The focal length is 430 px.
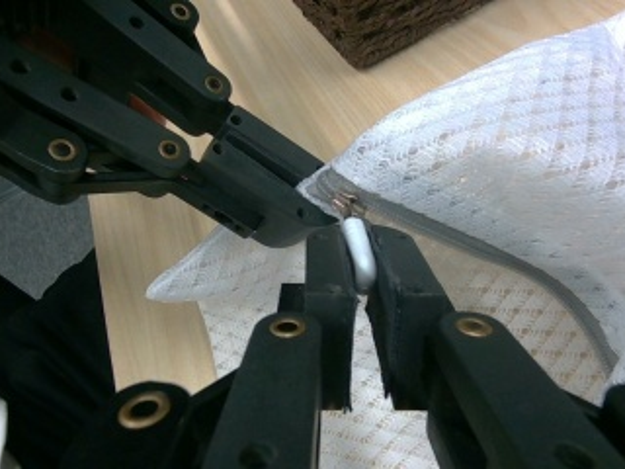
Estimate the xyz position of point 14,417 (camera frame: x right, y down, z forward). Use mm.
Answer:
(-164, 101, 234)

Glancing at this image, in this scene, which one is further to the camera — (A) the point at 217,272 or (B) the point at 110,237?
(B) the point at 110,237

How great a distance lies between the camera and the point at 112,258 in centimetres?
20.2

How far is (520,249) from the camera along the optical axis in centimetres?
12.8

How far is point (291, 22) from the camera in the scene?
25.6 centimetres

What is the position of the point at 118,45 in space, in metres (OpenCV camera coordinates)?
(-0.048, -0.047, 0.105)

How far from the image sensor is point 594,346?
0.128 meters

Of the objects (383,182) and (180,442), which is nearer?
(180,442)

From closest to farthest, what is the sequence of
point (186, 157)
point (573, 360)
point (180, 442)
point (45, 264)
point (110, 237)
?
point (180, 442)
point (186, 157)
point (573, 360)
point (110, 237)
point (45, 264)

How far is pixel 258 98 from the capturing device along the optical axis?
0.753 ft

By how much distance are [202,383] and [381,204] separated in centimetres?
10.0

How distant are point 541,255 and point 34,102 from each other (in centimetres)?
13.8

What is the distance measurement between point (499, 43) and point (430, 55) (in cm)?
3.2

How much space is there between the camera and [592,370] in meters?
0.125

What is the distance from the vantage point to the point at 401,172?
0.361 feet

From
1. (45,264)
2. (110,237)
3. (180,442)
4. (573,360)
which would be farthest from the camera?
(45,264)

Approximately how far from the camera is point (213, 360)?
163mm

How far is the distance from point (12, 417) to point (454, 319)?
0.266m

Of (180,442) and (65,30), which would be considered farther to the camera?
(65,30)

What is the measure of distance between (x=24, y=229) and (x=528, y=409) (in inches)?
51.09

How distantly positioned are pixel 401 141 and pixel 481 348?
0.206ft

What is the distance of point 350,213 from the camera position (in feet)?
0.388

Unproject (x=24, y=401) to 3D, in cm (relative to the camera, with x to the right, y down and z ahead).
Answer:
(-16.3, 9.4, 24.0)
